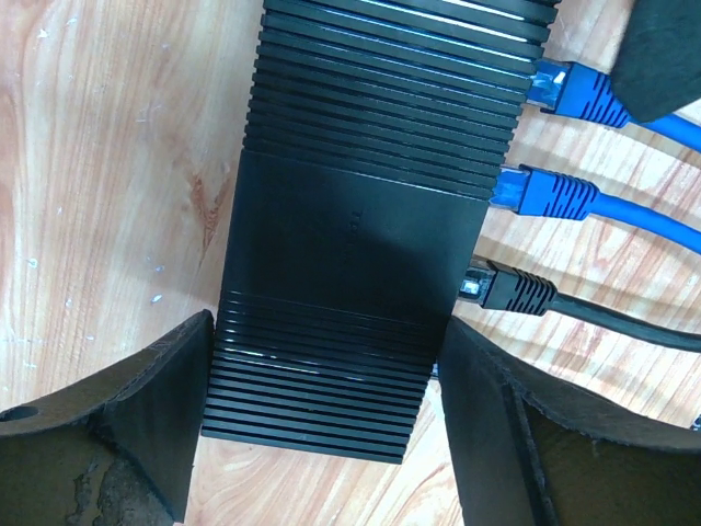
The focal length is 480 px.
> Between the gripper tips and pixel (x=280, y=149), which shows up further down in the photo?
the gripper tips
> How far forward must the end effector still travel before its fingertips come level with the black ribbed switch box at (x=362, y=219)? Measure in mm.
6
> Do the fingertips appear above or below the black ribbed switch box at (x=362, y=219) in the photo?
below
